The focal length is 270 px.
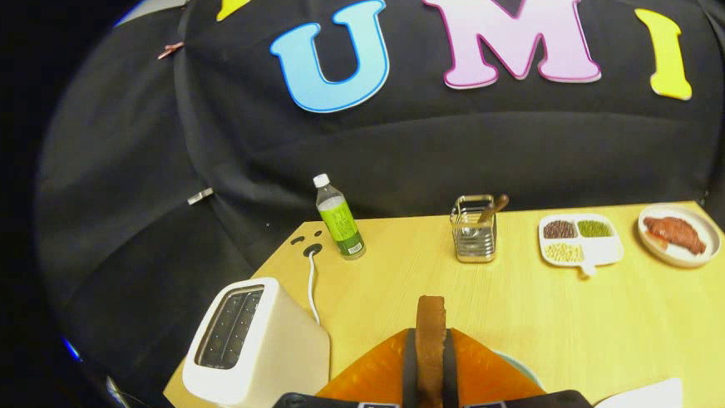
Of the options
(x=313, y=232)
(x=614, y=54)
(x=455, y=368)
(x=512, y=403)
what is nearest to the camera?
(x=512, y=403)

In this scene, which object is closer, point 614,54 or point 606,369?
point 606,369

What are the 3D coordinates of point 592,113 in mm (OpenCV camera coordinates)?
(463, -242, 395)

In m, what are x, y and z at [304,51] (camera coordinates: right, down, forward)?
(-0.183, -0.454, 0.605)

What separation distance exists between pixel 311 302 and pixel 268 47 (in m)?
0.767

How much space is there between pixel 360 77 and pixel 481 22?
1.016 ft

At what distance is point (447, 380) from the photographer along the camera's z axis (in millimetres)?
82

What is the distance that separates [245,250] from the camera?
1.039 m

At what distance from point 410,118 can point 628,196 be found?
1.926ft

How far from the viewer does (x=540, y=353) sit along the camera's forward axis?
0.235 metres

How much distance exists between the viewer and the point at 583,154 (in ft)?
1.469

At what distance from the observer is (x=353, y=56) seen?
1.858 ft

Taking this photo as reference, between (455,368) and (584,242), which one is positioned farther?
(584,242)

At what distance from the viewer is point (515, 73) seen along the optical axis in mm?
435

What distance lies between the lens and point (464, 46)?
1.481ft

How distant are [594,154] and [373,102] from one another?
0.531 meters

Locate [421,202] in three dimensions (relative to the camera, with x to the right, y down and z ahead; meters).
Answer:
(0.153, -0.006, 0.697)

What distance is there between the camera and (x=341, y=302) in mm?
464

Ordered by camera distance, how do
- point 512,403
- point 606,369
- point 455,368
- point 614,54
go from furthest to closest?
point 614,54, point 606,369, point 455,368, point 512,403

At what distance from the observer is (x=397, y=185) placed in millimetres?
700

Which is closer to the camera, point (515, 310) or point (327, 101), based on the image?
point (515, 310)

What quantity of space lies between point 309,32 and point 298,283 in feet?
2.300

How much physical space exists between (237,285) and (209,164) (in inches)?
30.93
